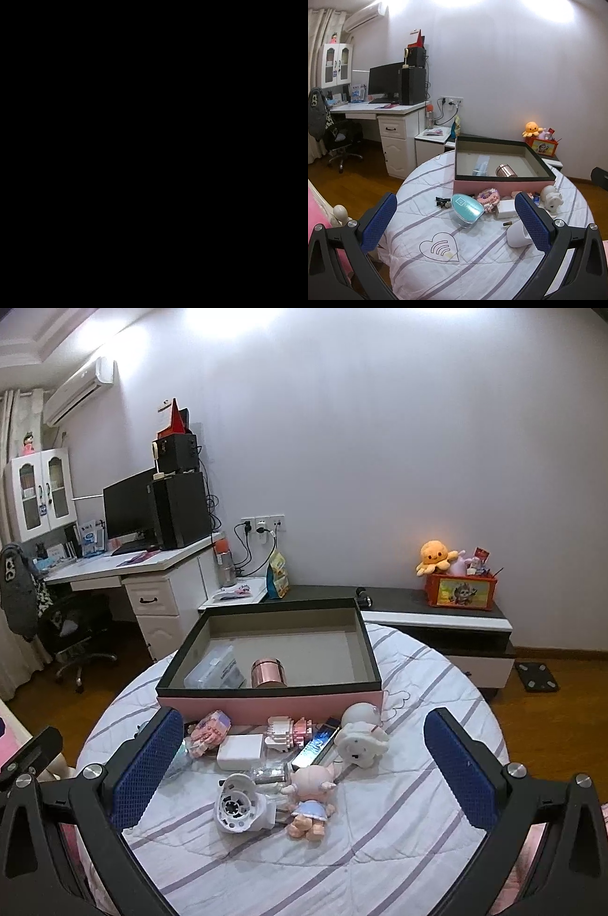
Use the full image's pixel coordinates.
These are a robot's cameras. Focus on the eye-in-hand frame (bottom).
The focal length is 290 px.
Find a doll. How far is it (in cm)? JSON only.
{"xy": [312, 794], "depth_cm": 23.1}
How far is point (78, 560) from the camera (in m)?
1.738
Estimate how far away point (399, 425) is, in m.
1.048
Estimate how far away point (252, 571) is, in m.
1.604
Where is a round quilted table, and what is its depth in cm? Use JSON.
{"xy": [378, 846], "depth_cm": 19.4}
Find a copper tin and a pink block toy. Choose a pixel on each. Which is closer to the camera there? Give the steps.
Copper tin: pixel (268, 673), depth ~ 36.5 cm
Pink block toy: pixel (209, 731), depth ~ 29.3 cm
Compare the depths: 29.3 < 36.5
Closer to the camera: pink block toy
